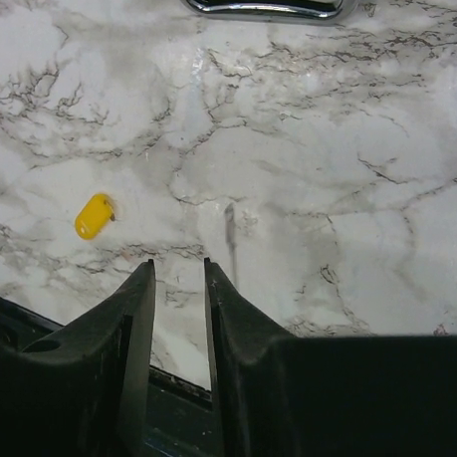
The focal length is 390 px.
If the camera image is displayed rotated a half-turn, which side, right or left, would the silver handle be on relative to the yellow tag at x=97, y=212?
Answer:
left
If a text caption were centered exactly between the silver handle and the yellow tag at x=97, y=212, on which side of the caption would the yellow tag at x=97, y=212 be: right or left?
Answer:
left
